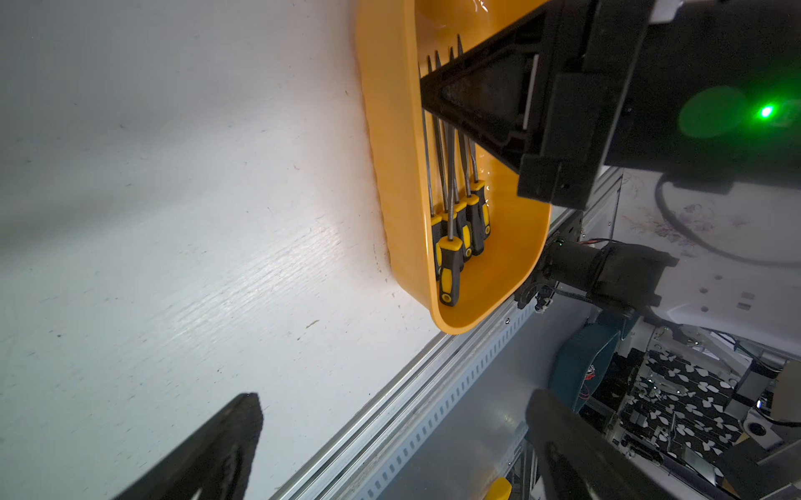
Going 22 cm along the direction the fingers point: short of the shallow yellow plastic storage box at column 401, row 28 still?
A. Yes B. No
B. No
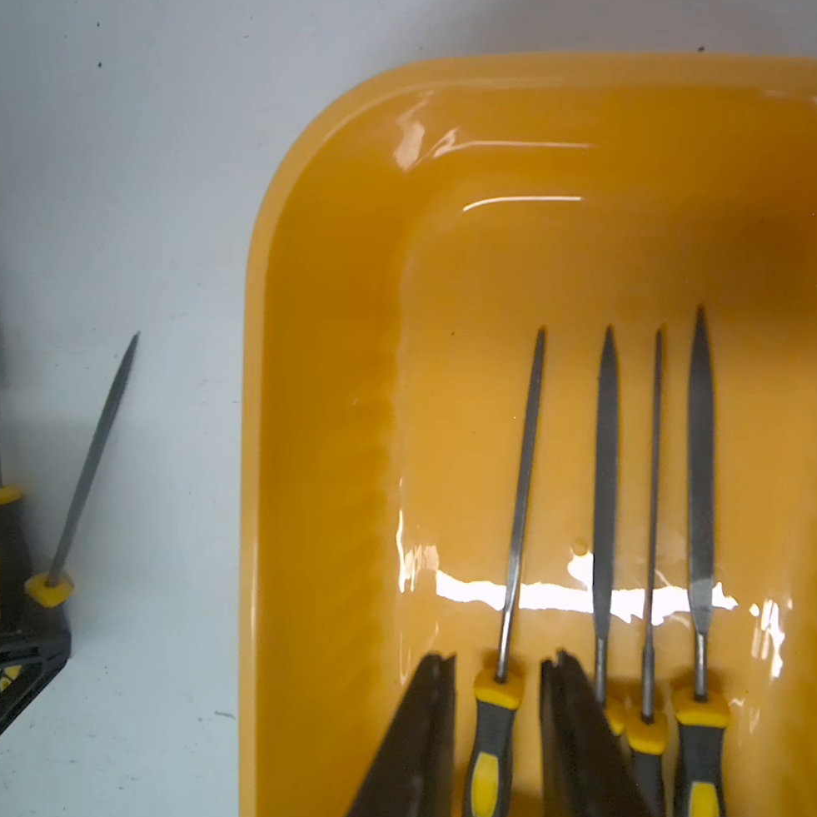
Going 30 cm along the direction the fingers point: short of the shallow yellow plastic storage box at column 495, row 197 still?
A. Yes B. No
B. No
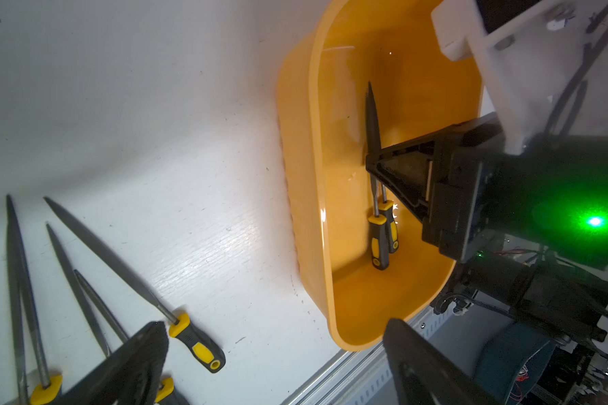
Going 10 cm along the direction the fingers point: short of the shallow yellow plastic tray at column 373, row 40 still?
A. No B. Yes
B. Yes
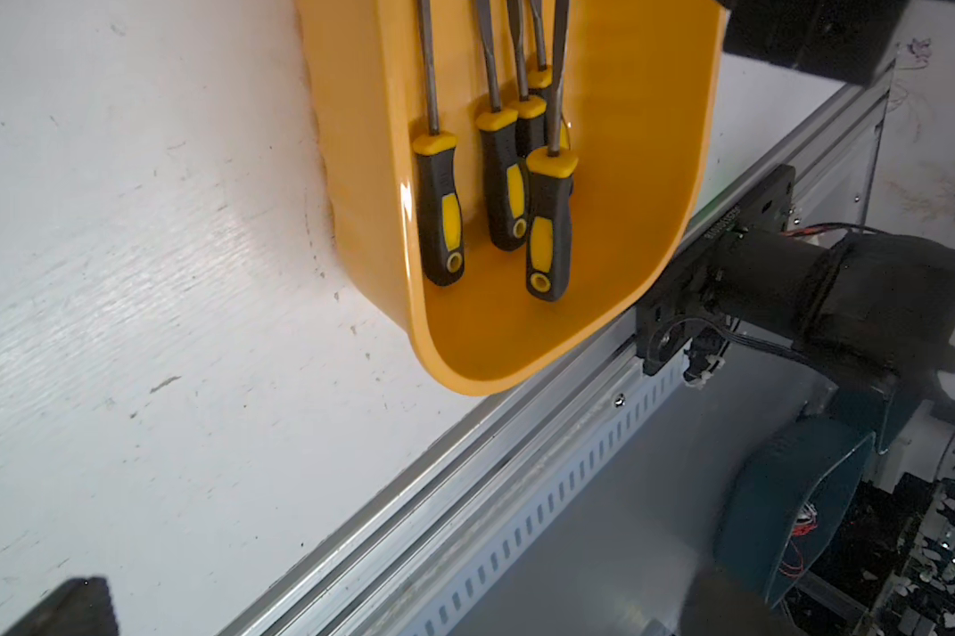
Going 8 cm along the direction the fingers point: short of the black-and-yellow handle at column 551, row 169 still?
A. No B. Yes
B. Yes
